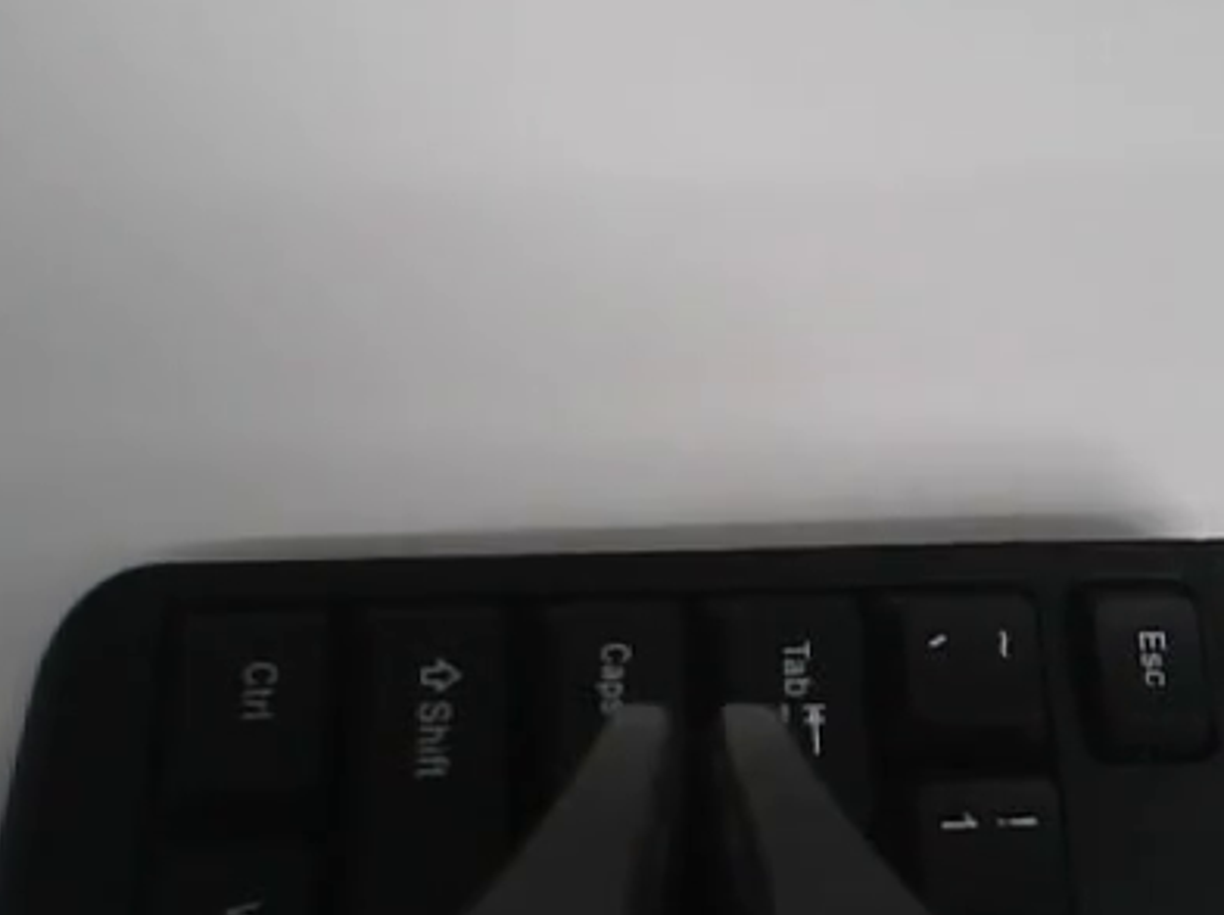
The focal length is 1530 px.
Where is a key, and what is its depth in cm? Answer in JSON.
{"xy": [431, 764], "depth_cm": 15.7}
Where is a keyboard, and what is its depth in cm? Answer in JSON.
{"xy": [284, 764], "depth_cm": 15.7}
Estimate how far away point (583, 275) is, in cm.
20.1
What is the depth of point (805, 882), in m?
0.087
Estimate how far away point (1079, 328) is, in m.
0.202
